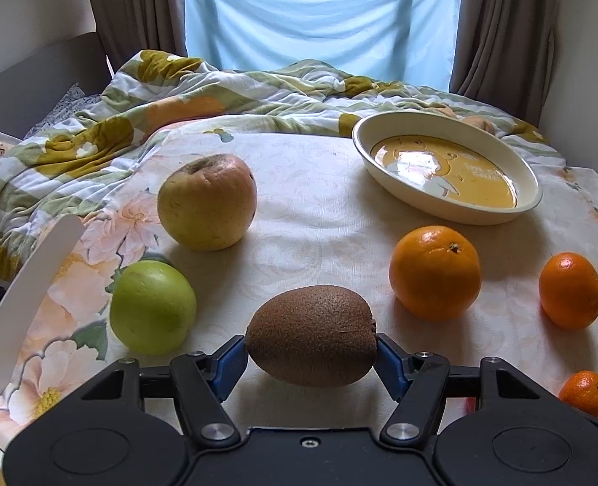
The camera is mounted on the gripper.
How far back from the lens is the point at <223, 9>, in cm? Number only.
116.2
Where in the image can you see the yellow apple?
<207, 201>
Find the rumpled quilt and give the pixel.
<99, 123>
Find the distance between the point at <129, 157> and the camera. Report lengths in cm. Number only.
74.4
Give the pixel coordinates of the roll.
Can't see any roll.
